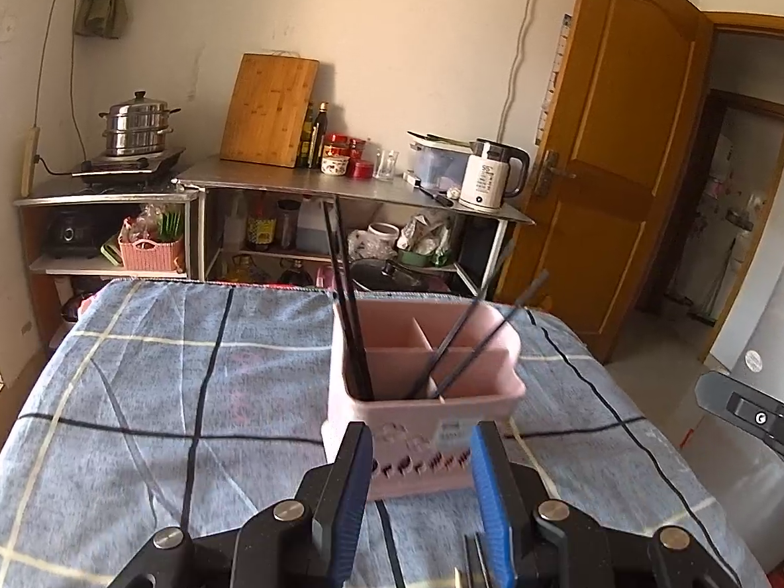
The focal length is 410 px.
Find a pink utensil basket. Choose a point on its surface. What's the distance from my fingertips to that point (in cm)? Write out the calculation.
Where the fingertips would meet: pixel (424, 433), depth ≈ 13.1 cm
Pink utensil basket: pixel (420, 436), depth ≈ 30.7 cm
Ahead = object depth − fingertip depth = 30.7 − 13.1 = 17.6 cm
Right of the fingertips ≈ -0.3 cm
Down from the fingertips ≈ 4.9 cm
Straight-line distance = √(ahead² + right² + down²) = √(17.6² + (-0.3)² + 4.9²) = 18.3 cm
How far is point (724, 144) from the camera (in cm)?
253.3
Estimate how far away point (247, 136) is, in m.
1.327
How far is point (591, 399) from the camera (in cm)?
52.0
